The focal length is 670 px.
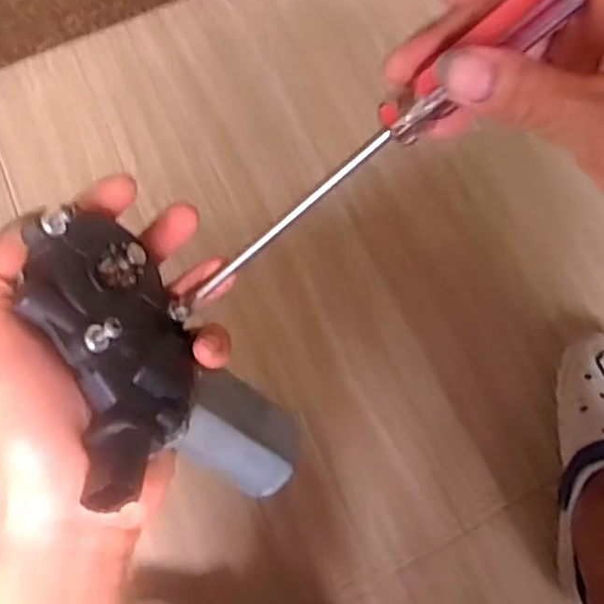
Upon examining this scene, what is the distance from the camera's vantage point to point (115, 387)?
0.856 feet

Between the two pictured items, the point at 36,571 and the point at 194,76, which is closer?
the point at 36,571

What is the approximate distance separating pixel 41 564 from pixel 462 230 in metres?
0.67

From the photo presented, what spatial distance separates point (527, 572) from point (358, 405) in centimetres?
23.0

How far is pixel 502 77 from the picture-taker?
0.22m

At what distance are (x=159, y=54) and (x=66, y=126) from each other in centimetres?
16.1

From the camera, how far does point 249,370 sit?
0.79m

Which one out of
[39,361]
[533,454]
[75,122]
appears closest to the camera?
[39,361]

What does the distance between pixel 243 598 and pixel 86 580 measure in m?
0.52

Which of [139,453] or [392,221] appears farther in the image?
[392,221]

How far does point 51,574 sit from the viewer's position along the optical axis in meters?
0.26

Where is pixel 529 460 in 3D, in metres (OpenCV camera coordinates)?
(0.242, 0.162, 0.756)

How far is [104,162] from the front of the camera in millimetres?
854

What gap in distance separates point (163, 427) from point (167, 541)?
535 millimetres

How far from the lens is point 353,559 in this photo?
74.7 cm

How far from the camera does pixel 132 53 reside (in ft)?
2.93

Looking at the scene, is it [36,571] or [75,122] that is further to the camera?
[75,122]

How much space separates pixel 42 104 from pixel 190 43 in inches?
8.48

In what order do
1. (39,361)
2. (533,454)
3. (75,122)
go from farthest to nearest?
1. (75,122)
2. (533,454)
3. (39,361)

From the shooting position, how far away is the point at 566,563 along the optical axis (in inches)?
28.51

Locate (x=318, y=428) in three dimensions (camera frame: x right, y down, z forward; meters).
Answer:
(0.018, 0.132, 0.775)

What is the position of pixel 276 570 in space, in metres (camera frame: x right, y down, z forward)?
(-0.025, 0.266, 0.755)

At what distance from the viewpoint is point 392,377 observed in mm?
793
